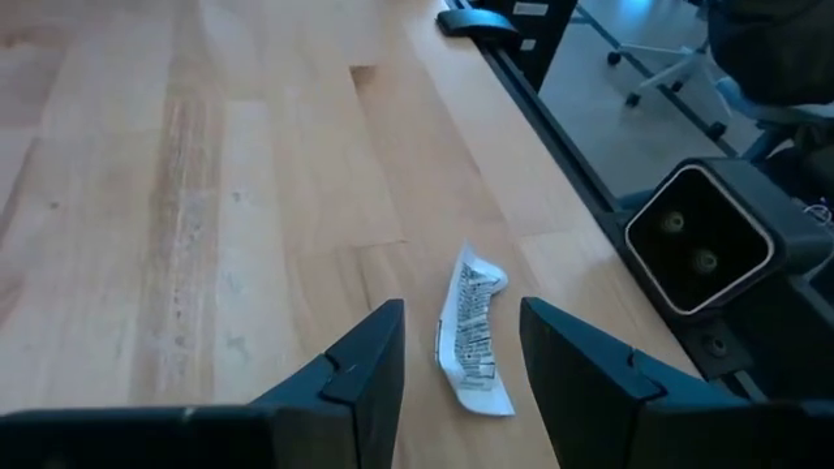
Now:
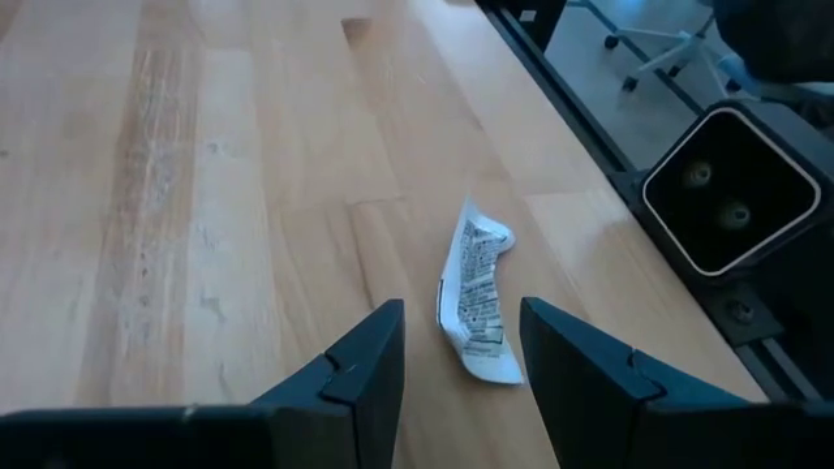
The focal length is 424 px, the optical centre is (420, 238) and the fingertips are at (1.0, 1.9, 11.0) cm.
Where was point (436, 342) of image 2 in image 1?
[434, 378]
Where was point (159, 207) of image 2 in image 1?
[190, 254]
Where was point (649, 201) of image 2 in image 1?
[631, 242]
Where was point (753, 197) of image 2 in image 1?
[720, 246]
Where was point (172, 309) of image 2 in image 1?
[203, 349]
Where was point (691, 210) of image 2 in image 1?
[667, 253]
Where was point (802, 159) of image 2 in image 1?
[759, 216]
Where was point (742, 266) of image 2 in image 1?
[712, 306]
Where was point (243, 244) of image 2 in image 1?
[263, 288]
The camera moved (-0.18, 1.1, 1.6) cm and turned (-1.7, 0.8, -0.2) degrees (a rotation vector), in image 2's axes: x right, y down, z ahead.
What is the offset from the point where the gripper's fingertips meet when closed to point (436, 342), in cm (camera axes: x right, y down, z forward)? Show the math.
In image 1: (434, 378)
Lens distortion: small
With the camera's turn undone = (434, 378) rotated by (1.7, -0.8, 0.2) degrees = (428, 364)
Shift in y = 364 - 342 = 22 px
Pixels from centre = 364 - 238 = 126 px
Depth = (focal length * move down - pixels from centre * move ahead) / shift = (424 * 1.1 - 126 * 1.6) / 22 = (466.4 - 201.6) / 22 = 264.8 / 22 = 12.0 cm
Right of the camera = (x - centre x) * depth / focal length = (436 - 420) * 12.0 / 424 = 0.5 cm
Down from the camera = (y - centre y) * depth / focal length = (342 - 238) * 12.0 / 424 = 2.9 cm
From the fingertips = (right, down, depth) - fingertips = (0.5, 2.9, 12.0) - (1.0, 1.9, 11.0) = (-0.5, 1.0, 1.0) cm
Between the fingers? maybe
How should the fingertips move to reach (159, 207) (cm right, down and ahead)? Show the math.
In image 1: (190, 254)
Lens distortion: small
With the camera's turn undone = (190, 254) rotated by (1.7, -0.8, 0.2) degrees = (182, 241)
Shift in y = 241 - 207 = 34 px
Pixels from centre = 241 - 238 = 3 px
Depth = (focal length * move down - pixels from centre * move ahead) / shift = (424 * 1.1 - 3 * 1.6) / 34 = (466.4 - 4.8) / 34 = 461.6 / 34 = 13.6 cm
Right of the camera = (x - centre x) * depth / focal length = (159 - 420) * 13.6 / 424 = -8.4 cm
Down from the camera = (y - centre y) * depth / focal length = (207 - 238) * 13.6 / 424 = -1.0 cm
From the fingertips = (right, down, depth) - fingertips = (-8.4, -1.0, 13.6) - (1.0, 1.9, 11.0) = (-9.4, -2.9, 2.6) cm
Between the fingers? no
